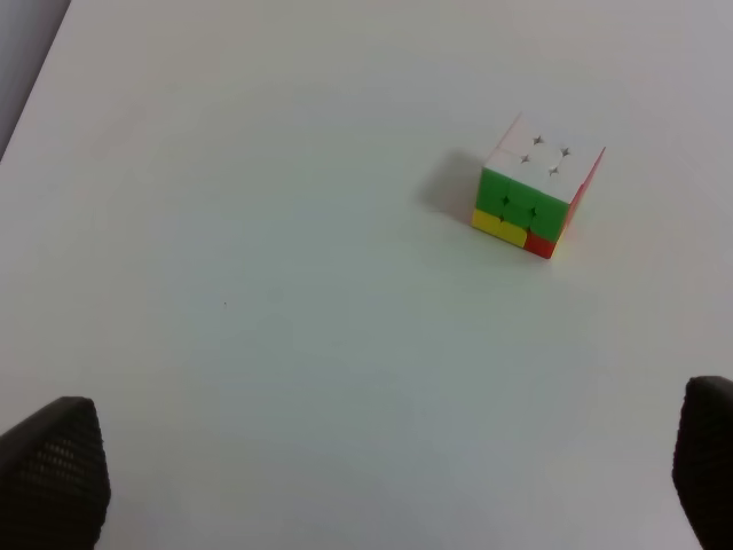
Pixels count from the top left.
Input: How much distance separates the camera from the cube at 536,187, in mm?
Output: Around 392 mm.
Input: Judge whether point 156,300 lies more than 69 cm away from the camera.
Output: No.
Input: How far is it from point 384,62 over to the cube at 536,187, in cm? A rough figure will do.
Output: Around 19 cm.
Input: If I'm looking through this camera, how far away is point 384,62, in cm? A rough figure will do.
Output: Around 53 cm.
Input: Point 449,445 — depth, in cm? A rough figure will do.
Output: Around 37 cm.
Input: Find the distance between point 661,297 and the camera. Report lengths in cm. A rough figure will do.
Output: Around 42 cm.
